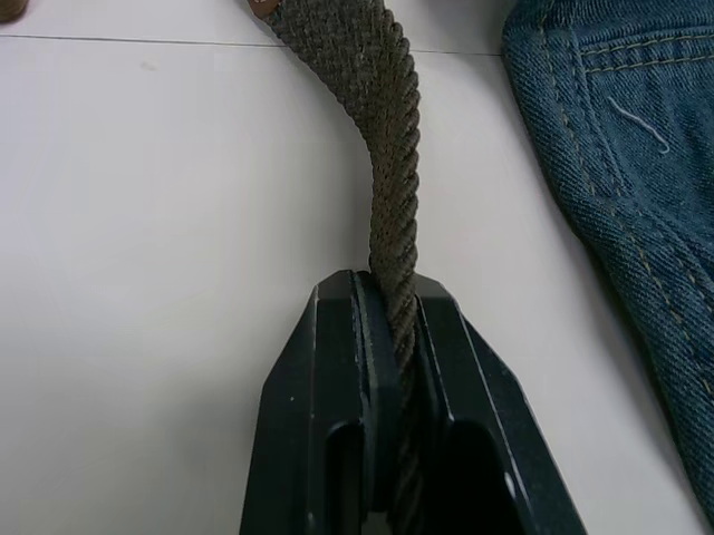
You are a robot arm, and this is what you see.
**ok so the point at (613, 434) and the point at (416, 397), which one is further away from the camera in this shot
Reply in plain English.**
The point at (613, 434) is further.

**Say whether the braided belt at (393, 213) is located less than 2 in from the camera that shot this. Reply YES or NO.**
NO

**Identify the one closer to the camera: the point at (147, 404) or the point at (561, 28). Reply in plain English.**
Closer: the point at (147, 404)

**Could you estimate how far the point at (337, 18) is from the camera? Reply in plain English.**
It's roughly 4.3 in from the lens.

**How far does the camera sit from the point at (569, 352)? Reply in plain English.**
It's about 3.8 in away.

